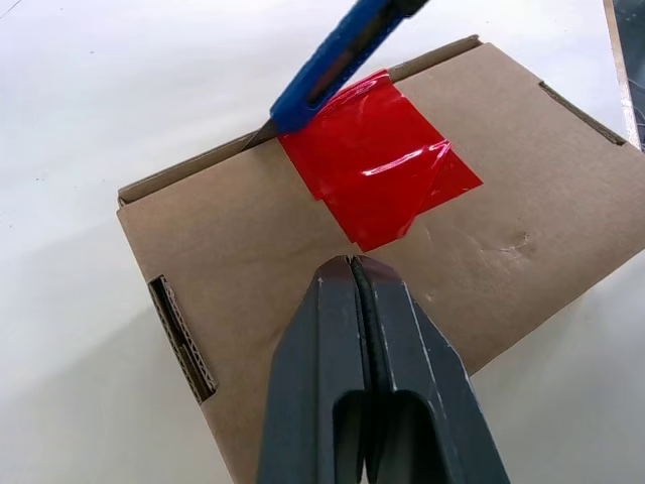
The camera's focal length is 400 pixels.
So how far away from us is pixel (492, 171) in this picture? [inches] around 5 in
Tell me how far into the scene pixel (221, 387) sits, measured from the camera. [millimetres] around 90 mm
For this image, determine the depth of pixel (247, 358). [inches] around 4 in
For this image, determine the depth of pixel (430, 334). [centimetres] around 7 cm
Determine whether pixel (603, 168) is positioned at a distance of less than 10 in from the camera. yes
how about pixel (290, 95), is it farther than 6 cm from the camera yes
